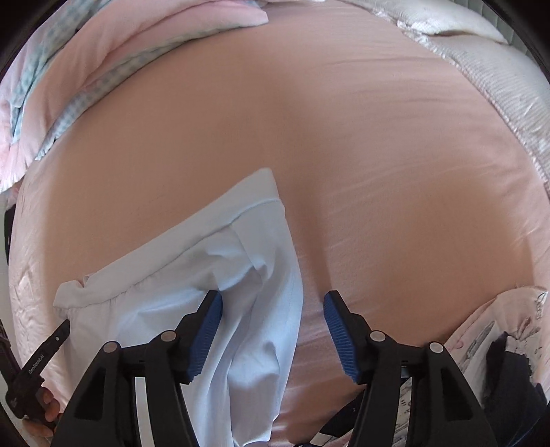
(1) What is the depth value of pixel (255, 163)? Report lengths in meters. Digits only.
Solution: 0.14
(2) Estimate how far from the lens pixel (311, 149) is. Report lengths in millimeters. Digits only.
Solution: 133
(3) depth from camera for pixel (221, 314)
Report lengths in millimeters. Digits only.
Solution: 115
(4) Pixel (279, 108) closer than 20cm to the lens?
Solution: yes
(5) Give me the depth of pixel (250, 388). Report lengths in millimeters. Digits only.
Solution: 106
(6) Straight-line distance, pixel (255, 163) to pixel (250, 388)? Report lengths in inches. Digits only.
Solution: 6
